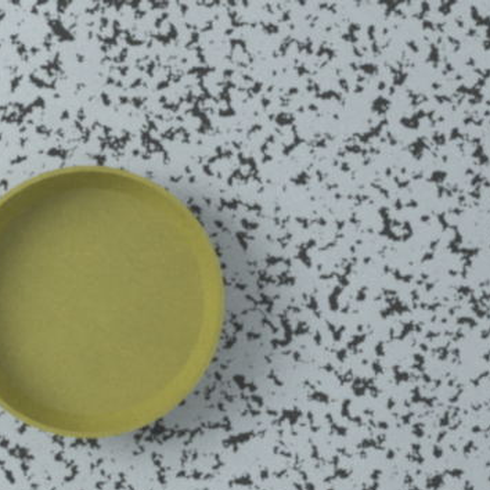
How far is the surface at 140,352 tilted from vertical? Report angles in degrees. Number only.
90
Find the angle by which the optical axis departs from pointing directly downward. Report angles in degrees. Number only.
5
